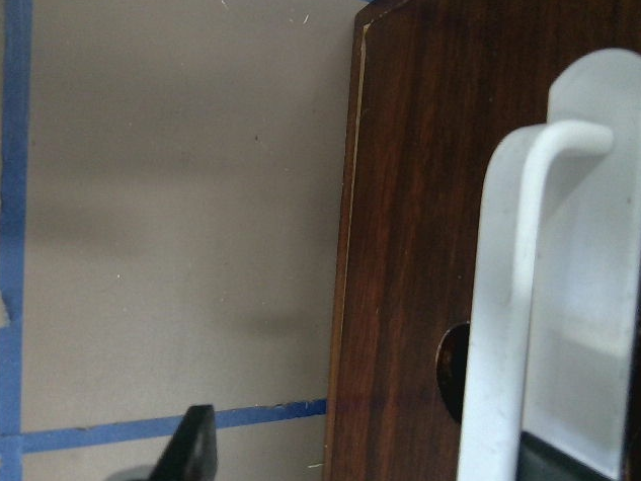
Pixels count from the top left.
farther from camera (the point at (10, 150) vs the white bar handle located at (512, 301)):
The point at (10, 150)
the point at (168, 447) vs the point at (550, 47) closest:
The point at (168, 447)
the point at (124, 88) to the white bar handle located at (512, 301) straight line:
19.5 cm
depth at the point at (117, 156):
22.1 cm
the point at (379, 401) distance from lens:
22.7 cm
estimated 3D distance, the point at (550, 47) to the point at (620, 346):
9.3 cm
